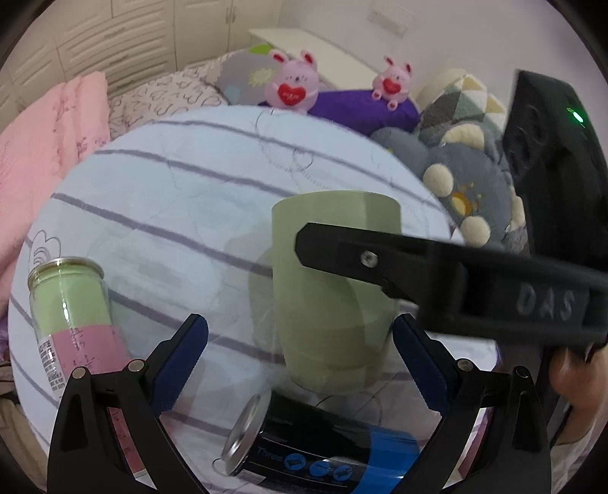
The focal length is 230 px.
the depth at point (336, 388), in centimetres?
Roughly 11.0 centimetres.

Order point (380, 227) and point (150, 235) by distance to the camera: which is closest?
point (380, 227)

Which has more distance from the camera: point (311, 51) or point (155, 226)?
It would be point (311, 51).

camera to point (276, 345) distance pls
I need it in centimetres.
Maybe 15.3 centimetres.

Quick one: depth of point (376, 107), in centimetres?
54.3 centimetres from the camera.

